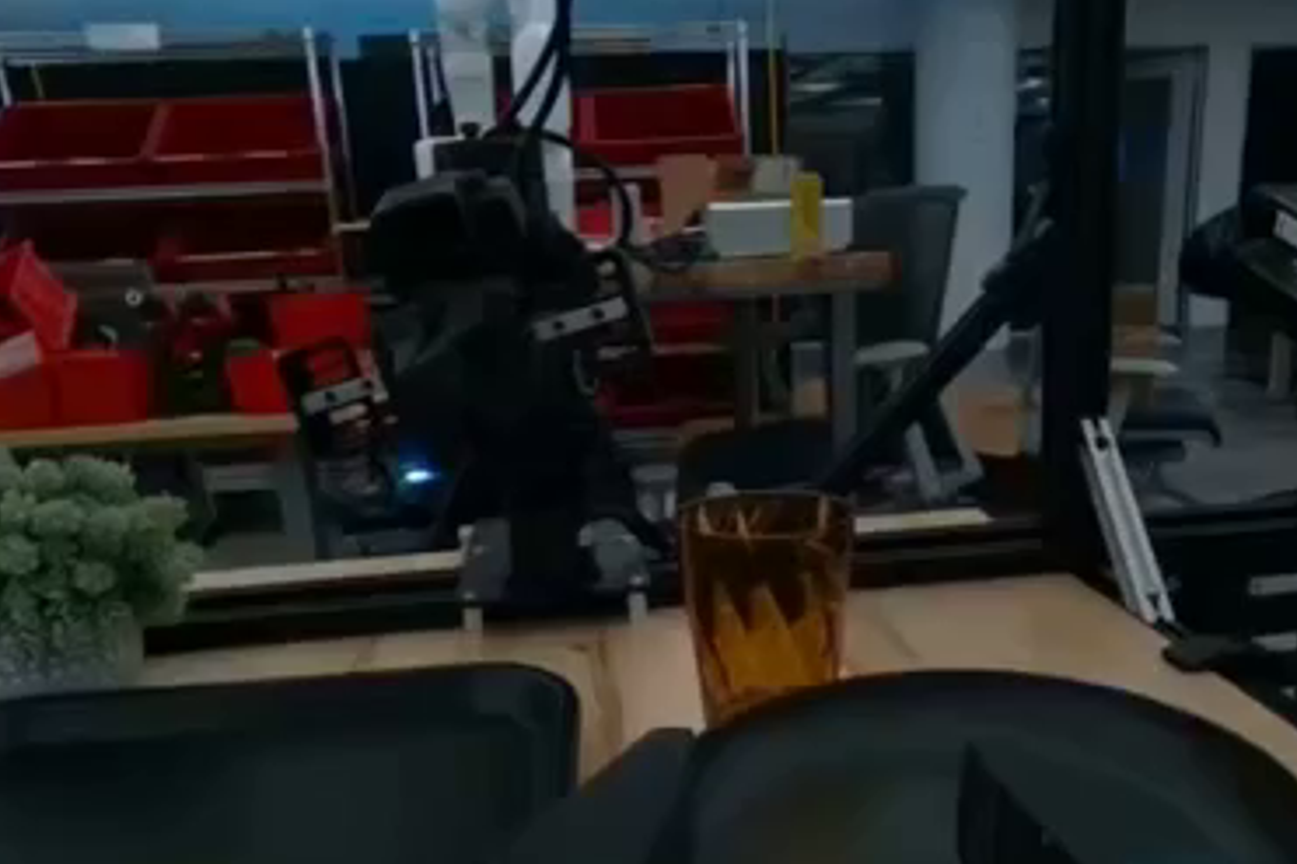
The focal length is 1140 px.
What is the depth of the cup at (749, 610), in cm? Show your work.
Physical span ≈ 7.6 cm
Opposite edges: (686, 610), (844, 610)
Apparent span = 844 - 686 = 158 px
Depth = focal length · physical span / apparent span = 1140 · 7.6 / 158 = 54.8 cm
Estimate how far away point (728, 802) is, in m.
0.48
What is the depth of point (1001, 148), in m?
4.83
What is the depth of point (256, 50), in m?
3.70
